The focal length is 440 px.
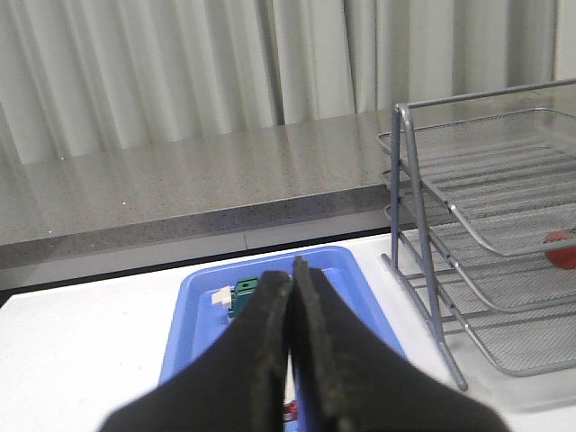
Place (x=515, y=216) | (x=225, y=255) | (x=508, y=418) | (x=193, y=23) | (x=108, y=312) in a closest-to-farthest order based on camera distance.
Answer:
(x=508, y=418)
(x=515, y=216)
(x=108, y=312)
(x=225, y=255)
(x=193, y=23)

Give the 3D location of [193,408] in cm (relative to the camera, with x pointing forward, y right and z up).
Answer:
(6.2, -1.3, -2.9)

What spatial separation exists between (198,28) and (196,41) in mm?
37

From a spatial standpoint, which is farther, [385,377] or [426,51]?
[426,51]

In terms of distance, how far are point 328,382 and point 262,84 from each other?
121.1 cm

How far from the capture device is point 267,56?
122.1 cm

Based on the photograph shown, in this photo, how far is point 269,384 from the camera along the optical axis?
0.235ft

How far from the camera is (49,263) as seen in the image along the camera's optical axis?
0.75 metres

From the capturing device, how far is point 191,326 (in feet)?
1.92

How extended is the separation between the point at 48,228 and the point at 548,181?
0.76 metres

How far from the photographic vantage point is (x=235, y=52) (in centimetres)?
122.4

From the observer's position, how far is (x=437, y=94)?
1.29m

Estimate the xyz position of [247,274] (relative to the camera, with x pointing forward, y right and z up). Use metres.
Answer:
(0.683, -0.063, -0.121)

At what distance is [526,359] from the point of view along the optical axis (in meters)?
0.45

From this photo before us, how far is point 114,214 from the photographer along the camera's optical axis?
784 mm

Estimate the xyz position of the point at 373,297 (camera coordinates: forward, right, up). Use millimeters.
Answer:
(562, 108, -129)

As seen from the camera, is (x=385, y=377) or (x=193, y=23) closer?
(x=385, y=377)

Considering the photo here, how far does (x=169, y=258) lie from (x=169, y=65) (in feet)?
2.08

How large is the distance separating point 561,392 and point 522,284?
0.488 ft

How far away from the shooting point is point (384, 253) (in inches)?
27.52

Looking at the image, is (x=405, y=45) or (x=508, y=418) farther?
(x=405, y=45)

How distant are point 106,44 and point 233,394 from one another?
1.27m

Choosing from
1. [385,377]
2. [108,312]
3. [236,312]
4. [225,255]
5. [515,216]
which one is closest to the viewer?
[385,377]
